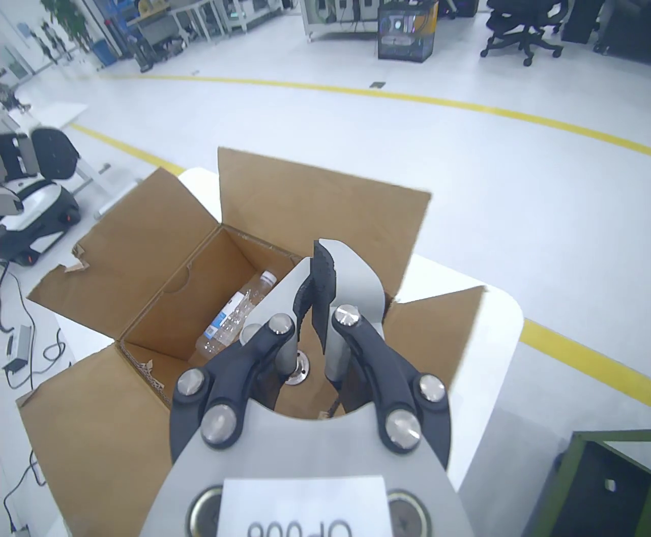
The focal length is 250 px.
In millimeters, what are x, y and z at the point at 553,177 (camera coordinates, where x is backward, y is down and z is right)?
(-1201, -457, 1300)

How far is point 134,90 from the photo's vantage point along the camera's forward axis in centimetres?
335.6

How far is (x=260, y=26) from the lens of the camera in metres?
3.78

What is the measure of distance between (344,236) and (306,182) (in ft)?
0.26

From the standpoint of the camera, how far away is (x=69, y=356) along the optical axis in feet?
4.06

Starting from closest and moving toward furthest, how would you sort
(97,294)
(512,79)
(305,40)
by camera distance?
(97,294)
(512,79)
(305,40)

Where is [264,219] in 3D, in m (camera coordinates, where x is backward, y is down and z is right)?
(-0.356, -0.061, -0.073)

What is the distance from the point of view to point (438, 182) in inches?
52.70

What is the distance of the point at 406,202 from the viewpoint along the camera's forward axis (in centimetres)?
23.8

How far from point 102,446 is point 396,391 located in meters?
0.32

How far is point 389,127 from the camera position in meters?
1.68

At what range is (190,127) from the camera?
230.6 centimetres

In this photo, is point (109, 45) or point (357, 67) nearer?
point (357, 67)

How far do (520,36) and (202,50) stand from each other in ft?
13.97

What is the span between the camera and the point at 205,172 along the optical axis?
0.80 m

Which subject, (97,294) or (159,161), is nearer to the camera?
(97,294)

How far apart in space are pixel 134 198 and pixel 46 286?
0.468ft
